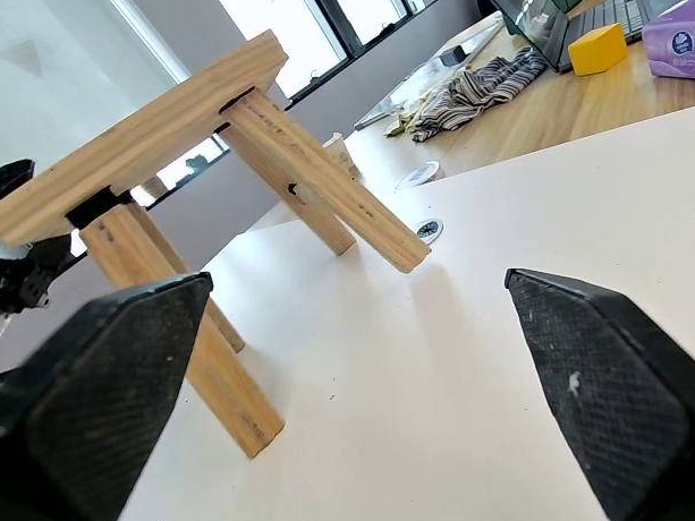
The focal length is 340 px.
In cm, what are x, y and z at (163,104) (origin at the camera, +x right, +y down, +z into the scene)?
(-12.6, -10.7, 24.2)

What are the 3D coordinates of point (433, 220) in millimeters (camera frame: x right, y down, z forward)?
(95, -44, 376)

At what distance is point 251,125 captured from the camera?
0.896 ft

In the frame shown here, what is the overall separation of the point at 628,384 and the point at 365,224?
243 millimetres

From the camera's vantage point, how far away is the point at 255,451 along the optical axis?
26.3 cm

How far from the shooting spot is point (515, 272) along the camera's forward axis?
0.311 feet

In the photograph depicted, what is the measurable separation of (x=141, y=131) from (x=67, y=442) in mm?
238

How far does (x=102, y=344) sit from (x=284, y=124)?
0.817ft

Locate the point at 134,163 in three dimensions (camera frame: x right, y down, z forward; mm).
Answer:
(-145, -66, 240)

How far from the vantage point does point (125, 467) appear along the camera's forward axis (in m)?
0.065

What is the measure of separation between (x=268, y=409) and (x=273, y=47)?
0.926ft

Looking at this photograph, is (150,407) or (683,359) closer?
(683,359)

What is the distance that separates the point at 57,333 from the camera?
62mm

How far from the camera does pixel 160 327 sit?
0.076 metres

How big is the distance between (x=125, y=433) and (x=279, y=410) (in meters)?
0.241

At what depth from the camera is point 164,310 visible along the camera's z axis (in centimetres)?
7.8

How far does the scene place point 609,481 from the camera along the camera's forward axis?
0.061 m

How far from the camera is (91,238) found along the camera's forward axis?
24.1 cm

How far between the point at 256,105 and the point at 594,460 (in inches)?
11.40
